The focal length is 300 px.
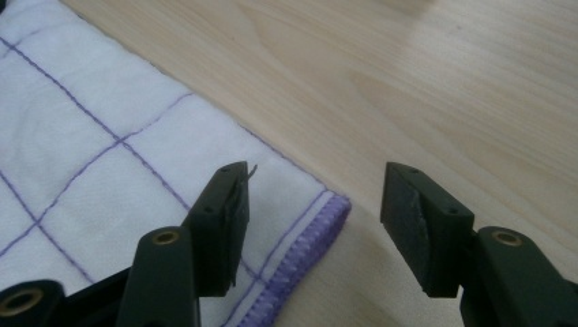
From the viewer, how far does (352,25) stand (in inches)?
6.78

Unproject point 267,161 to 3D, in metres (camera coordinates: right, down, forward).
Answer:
(-0.009, -0.001, 0.131)

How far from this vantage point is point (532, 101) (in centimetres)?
14.4

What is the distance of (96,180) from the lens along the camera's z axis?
0.435ft

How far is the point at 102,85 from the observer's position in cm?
15.8

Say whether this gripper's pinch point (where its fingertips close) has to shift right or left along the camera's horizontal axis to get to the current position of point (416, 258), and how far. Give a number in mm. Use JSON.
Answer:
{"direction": "right", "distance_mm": 25}

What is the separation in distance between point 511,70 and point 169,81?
17.9 cm

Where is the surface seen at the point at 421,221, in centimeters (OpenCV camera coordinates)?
(3.4, 1.5, 7.5)

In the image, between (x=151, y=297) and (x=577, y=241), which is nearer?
(x=151, y=297)

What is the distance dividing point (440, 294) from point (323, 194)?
2.30 inches

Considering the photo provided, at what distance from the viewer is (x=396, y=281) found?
0.114m

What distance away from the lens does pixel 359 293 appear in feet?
0.372

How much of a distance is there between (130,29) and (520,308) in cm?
22.0

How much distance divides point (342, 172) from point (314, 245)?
0.128ft

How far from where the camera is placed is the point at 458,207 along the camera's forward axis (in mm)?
70

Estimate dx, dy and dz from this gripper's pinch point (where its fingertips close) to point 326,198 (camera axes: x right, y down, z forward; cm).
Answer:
(0.7, 0.8, 0.9)

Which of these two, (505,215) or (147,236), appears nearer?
(147,236)

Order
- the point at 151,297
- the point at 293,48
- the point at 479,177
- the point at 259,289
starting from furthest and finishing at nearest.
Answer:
the point at 293,48, the point at 479,177, the point at 259,289, the point at 151,297

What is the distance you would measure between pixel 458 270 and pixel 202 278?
2.42 inches

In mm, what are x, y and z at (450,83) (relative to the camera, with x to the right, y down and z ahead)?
(83, -41, 151)

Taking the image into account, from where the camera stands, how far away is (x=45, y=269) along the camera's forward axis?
0.386ft

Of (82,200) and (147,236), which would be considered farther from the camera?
(82,200)

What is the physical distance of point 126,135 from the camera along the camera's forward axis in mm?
143

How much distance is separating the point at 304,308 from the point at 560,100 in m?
0.155

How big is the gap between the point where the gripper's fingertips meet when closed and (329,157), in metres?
0.029

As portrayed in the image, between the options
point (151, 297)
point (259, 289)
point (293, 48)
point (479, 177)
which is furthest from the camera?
point (293, 48)

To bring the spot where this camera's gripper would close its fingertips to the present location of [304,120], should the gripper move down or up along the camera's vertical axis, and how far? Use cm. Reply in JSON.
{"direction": "up", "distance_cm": 2.8}
